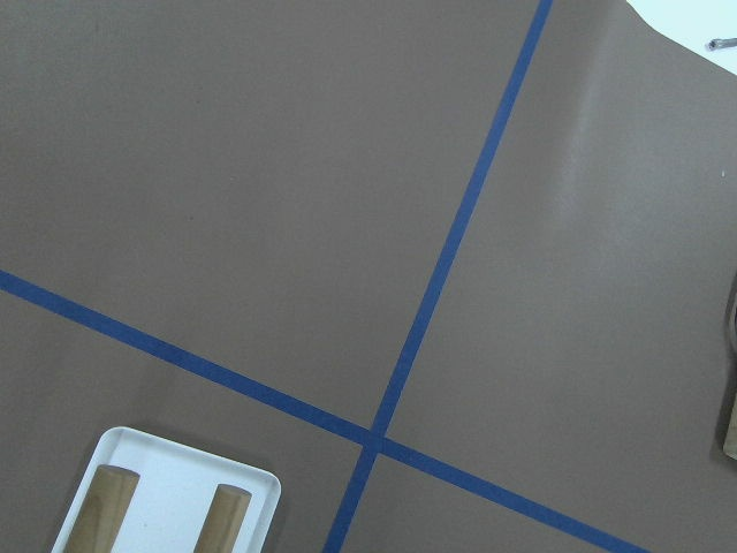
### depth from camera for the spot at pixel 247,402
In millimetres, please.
About 325 millimetres.

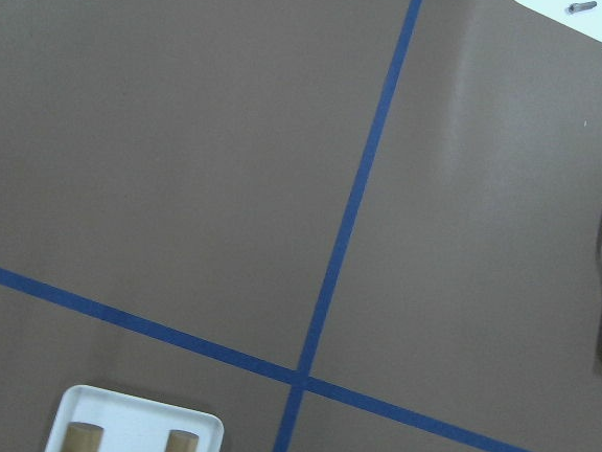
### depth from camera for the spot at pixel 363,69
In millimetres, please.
About 419 millimetres.

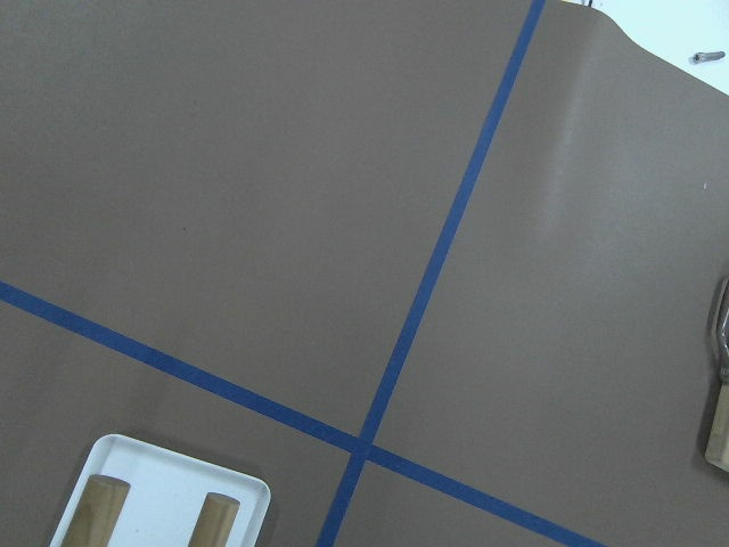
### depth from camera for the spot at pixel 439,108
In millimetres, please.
About 404 millimetres.

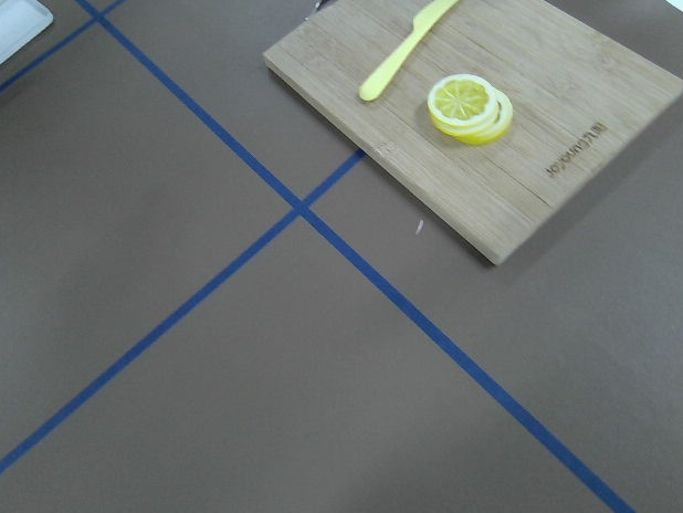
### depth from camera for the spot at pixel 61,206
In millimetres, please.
About 525 millimetres.

